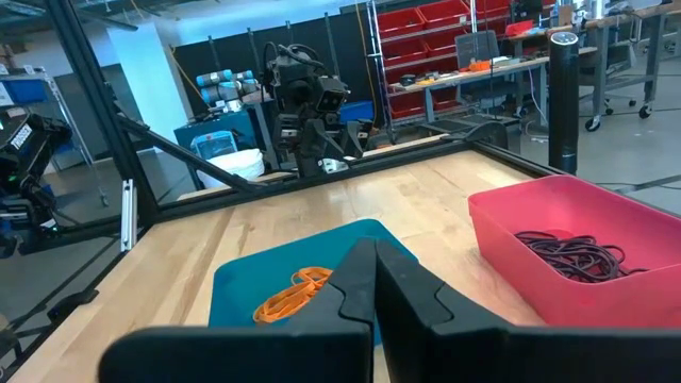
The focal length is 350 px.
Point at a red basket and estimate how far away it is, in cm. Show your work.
Location: (402, 21)
Edges: (379, 26), (423, 18)
Span in the image = √((423 − 379)² + (26 − 18)²) = 45 px
True span ≈ 44.5 cm
Distance = focal length × true span ÷ span in the image = 350 × 44.5 ÷ 45 = 346.1 cm
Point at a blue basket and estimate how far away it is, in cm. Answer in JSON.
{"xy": [253, 277], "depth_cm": 37.9}
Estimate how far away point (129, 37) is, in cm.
412.7
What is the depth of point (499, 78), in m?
3.34
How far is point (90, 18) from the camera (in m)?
4.14
